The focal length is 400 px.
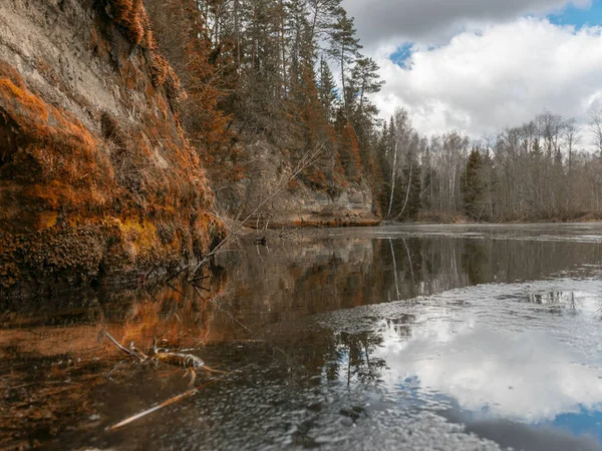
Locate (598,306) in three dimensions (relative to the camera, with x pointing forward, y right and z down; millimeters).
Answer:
(5004, 3733, 1013)

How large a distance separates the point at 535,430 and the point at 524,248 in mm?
12831

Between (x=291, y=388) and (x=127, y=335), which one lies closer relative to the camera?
(x=291, y=388)

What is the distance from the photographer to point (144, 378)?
285 cm

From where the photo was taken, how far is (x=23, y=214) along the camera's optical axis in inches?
201

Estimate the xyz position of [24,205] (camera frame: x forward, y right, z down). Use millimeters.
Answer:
(5109, -3542, -251)

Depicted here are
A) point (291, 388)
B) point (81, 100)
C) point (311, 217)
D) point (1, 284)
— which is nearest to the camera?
point (291, 388)

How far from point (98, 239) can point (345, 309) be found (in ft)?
12.8

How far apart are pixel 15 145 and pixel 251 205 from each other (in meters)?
22.3

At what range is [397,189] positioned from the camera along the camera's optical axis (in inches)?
2235

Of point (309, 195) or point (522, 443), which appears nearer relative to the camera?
point (522, 443)

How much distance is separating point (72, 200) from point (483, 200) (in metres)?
61.7

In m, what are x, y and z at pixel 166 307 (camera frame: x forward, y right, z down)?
(5.40, -1.83, 1.11)

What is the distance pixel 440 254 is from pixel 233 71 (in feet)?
65.9

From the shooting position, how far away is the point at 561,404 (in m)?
2.53

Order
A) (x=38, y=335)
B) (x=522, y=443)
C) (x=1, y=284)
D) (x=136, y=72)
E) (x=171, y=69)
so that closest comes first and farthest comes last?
(x=522, y=443), (x=38, y=335), (x=1, y=284), (x=136, y=72), (x=171, y=69)

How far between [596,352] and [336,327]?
2.31 meters

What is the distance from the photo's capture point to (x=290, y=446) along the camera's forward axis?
6.67 feet

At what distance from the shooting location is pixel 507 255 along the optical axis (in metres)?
11.5

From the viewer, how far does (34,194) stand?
518 centimetres

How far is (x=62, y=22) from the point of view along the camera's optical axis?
7.20m

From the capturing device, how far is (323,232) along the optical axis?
29500mm

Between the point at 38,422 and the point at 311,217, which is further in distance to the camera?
the point at 311,217
